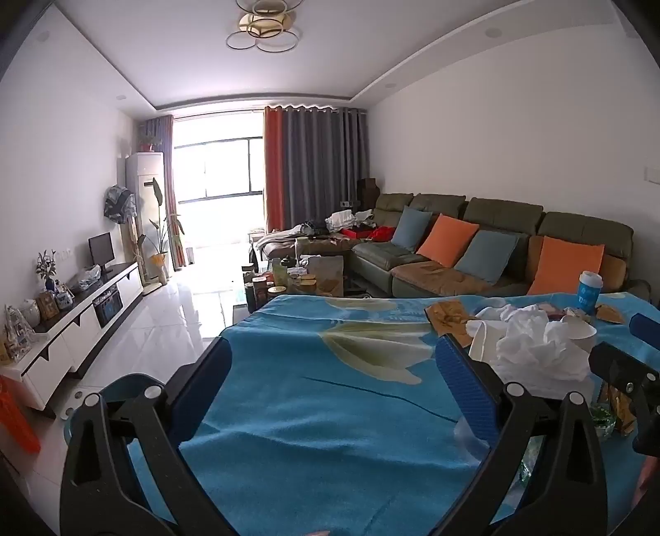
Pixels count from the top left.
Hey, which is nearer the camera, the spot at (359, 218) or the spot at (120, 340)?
spot at (120, 340)
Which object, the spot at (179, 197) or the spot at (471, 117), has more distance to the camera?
spot at (179, 197)
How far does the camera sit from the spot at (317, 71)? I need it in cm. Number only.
221
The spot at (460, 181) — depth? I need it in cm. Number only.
200
